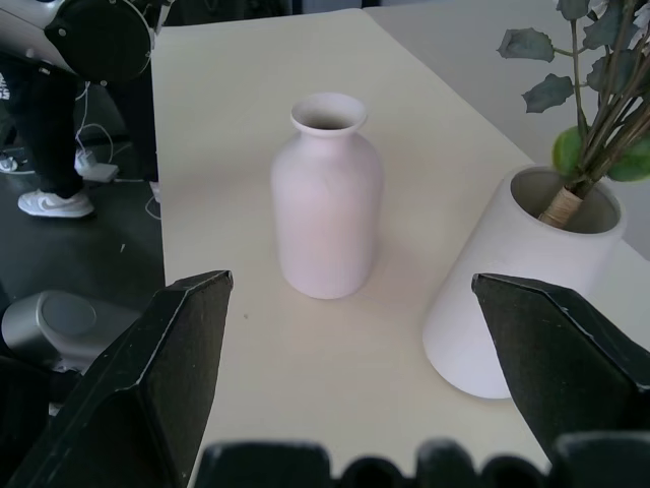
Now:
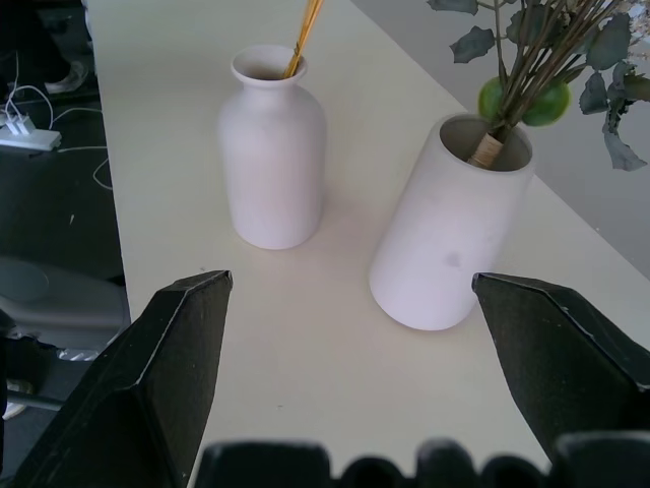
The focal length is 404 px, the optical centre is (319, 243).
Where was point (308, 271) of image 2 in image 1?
[356, 323]
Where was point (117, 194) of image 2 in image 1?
[167, 235]
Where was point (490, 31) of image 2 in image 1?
[567, 78]
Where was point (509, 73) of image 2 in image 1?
[590, 124]
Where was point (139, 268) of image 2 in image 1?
hidden
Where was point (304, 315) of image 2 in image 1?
[351, 372]
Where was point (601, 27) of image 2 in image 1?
out of view
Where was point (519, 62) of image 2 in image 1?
[603, 112]
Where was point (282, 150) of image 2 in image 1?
[337, 199]
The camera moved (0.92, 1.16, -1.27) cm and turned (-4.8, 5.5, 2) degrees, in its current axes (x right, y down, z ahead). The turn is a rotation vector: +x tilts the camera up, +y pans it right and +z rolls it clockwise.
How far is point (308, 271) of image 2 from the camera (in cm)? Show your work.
Same point in image 1: (356, 323)
Lens distortion: small
Corrected for the turn = (356, 323) rotated by (4.8, -5.5, -2) degrees = (319, 287)
Disparity in y = 287 − 271 = 16 px
Pixels from centre = 287 − 243 = 44 px
Depth = (focal length × move down − pixels from centre × move ahead) ÷ disparity = (404 × 1.16 − 44 × (-1.27)) ÷ 16 = (468.64 − (-55.88)) ÷ 16 = 524.52 ÷ 16 = 32.8 cm
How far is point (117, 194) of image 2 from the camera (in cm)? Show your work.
Same point in image 1: (167, 235)
Lens distortion: small
Corrected for the turn = (167, 235) rotated by (4.8, -5.5, -2) degrees = (119, 206)
Disparity in y = 206 − 194 = 12 px
Pixels from centre = 206 − 243 = -37 px
Depth = (focal length × move down − pixels from centre × move ahead) ÷ disparity = (404 × 1.16 − (-37) × (-1.27)) ÷ 12 = (468.64 − 46.99) ÷ 12 = 421.65 ÷ 12 = 35.1 cm
